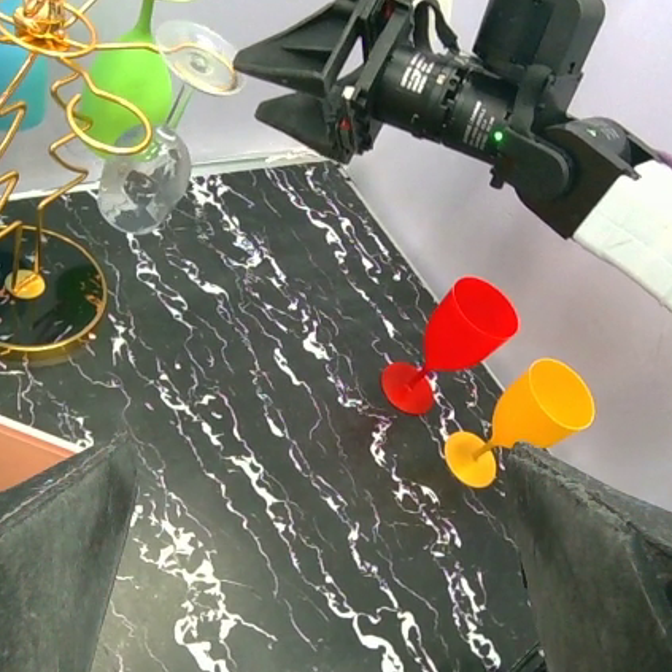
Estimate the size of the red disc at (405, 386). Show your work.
True size ≈ 7.4 cm
Edges: (391, 364), (424, 413)
Size in pixels = √((424 − 391)² + (413 − 364)²) = 59 px
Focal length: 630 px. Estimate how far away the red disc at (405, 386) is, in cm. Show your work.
Depth = focal length × true size ÷ size in pixels = 630 × 7.4 ÷ 59 = 79.0 cm
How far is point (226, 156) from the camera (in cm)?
87.0
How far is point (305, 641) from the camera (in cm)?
56.4
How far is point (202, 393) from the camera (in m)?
0.655
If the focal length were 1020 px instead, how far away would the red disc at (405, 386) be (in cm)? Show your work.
Depth = focal length × true size ÷ size in pixels = 1020 × 7.4 ÷ 59 = 127.9 cm
